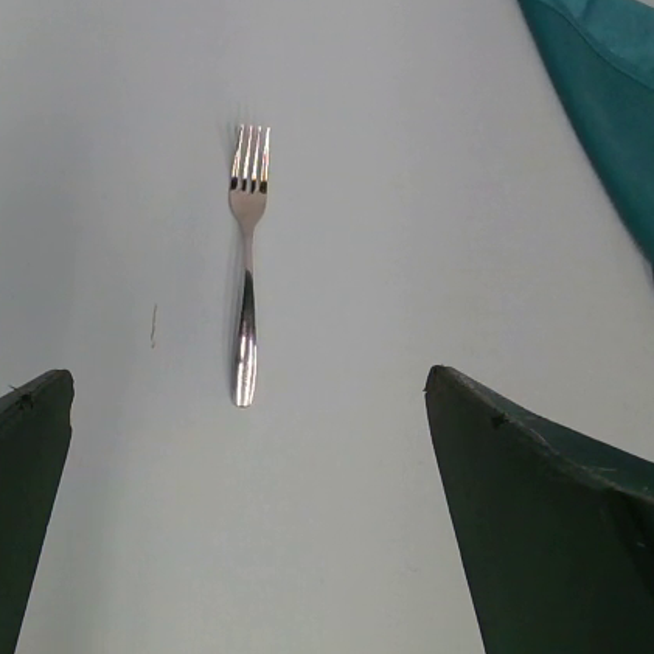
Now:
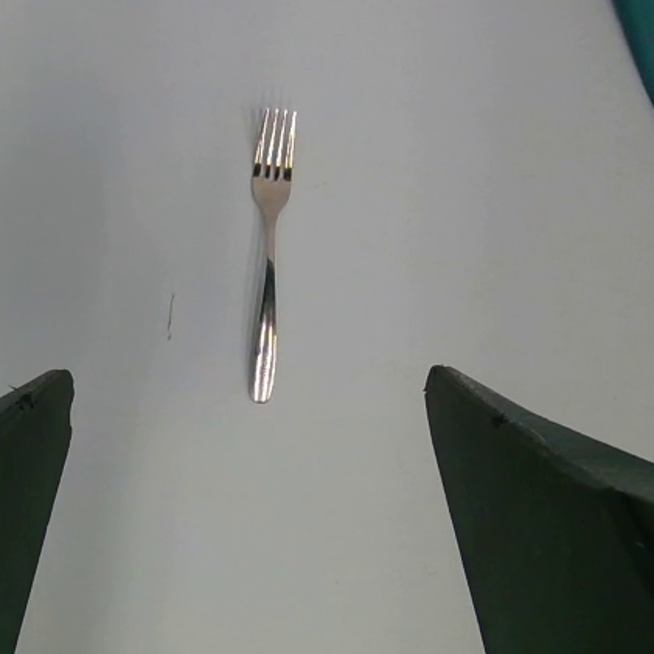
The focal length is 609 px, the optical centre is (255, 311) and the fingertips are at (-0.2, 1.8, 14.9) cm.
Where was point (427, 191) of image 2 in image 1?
[396, 203]
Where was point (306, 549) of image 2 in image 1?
[294, 550]
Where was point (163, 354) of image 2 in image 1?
[147, 364]
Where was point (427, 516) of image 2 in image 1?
[412, 516]
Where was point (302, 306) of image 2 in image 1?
[282, 315]
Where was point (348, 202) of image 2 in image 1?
[322, 213]
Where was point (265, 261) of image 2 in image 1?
[244, 272]
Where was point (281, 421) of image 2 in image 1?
[268, 426]
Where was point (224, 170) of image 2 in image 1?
[202, 184]
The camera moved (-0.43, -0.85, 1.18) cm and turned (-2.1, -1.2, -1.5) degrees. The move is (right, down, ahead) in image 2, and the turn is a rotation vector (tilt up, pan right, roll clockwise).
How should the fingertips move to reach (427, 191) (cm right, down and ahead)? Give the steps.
Same point in image 1: (396, 203)
Lens distortion: small, but the shift is too small to rely on once the turn is undone
Estimated depth ≈ 37.3 cm
Right of the camera = (x − centre x) × depth ÷ focal length = (427 − 255) × 37.3 ÷ 609 = 10.5 cm
Down from the camera = (y − centre y) × depth ÷ focal length = (191 − 311) × 37.3 ÷ 609 = -7.3 cm
From the fingertips = (right, down, depth) − fingertips = (10.5, -7.3, 37.3) − (-0.2, 1.8, 14.9) = (10.7, -9.1, 22.4) cm
Between the fingers? no
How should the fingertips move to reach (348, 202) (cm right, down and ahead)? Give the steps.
Same point in image 1: (322, 213)
Lens distortion: small
With the camera's turn undone = (322, 213) rotated by (2.1, 1.2, 1.5) degrees = (338, 192)
Shift in x = 338 − 348 = -10 px
Pixels from centre = 338 − 255 = 83 px
Depth = (focal length × move right − pixels from centre × move ahead) ÷ shift = (609 × (-0.43) − 83 × 1.18) ÷ (-10) = (-261.87 − 97.94) ÷ (-10) = -359.81 ÷ (-10) = 36.0 cm
Right of the camera = (x − centre x) × depth ÷ focal length = (348 − 255) × 36.0 ÷ 609 = 5.5 cm
Down from the camera = (y − centre y) × depth ÷ focal length = (202 − 311) × 36.0 ÷ 609 = -6.4 cm
From the fingertips = (right, down, depth) − fingertips = (5.5, -6.4, 36.0) − (-0.2, 1.8, 14.9) = (5.7, -8.2, 21.1) cm
Between the fingers? no
